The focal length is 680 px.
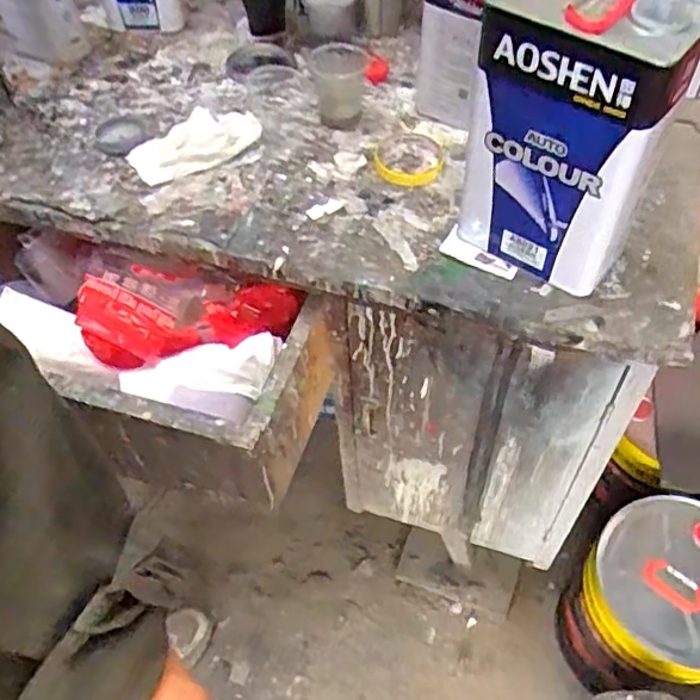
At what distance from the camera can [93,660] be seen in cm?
29.2

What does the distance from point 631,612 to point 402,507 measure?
45.2 centimetres

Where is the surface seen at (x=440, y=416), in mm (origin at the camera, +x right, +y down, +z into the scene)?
(123, 91, 916)

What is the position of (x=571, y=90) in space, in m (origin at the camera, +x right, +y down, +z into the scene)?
(0.182, -0.213, 0.559)

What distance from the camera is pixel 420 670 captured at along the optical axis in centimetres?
126.1

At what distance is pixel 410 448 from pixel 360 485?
19.7 cm

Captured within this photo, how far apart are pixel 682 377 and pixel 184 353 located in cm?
80.4

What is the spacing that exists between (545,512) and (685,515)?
248 mm

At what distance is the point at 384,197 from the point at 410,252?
90 millimetres

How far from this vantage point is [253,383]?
82.5 centimetres

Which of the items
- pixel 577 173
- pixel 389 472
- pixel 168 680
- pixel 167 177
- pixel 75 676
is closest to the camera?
pixel 75 676

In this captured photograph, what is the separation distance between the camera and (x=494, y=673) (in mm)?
1233

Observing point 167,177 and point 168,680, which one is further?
point 167,177

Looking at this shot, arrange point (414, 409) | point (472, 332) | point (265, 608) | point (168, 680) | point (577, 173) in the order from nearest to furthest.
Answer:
1. point (168, 680)
2. point (577, 173)
3. point (472, 332)
4. point (414, 409)
5. point (265, 608)

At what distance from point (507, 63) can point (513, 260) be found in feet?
0.704

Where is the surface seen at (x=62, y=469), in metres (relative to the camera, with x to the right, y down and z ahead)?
(-0.137, 0.057, 0.328)

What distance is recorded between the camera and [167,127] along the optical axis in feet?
2.909

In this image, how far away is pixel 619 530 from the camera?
1090mm

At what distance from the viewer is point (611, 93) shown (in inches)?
20.81

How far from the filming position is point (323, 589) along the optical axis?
139.3 centimetres

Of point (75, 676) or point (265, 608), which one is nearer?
point (75, 676)

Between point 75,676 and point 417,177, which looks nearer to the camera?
point 75,676

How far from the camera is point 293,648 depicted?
1316 mm
